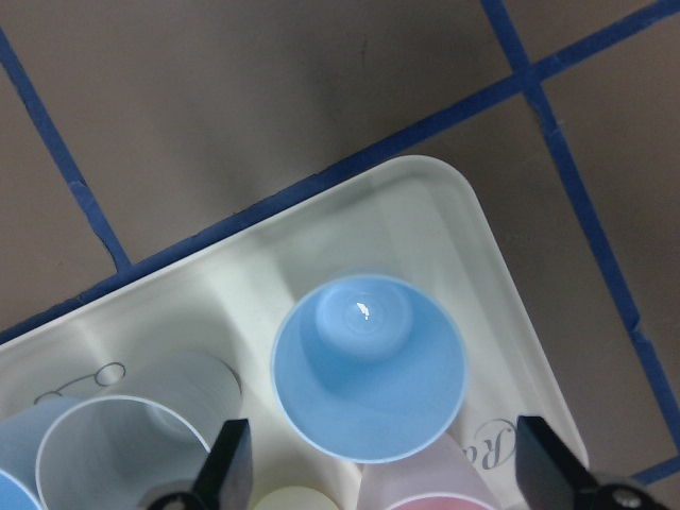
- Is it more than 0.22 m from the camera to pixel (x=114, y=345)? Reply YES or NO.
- YES
